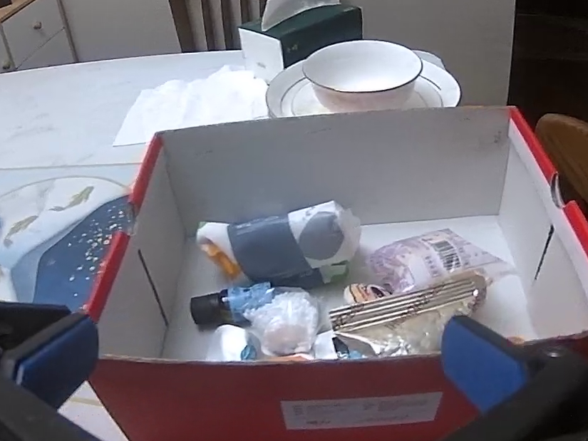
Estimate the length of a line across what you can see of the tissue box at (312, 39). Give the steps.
Real size ≈ 16.6 cm
Edge pixels: (244, 55), (362, 28)
Size in pixels = √((362 - 244)² + (55 - 28)²) = 121 px
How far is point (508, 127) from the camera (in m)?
0.382
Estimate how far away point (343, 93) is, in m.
0.471
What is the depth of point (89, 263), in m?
0.459
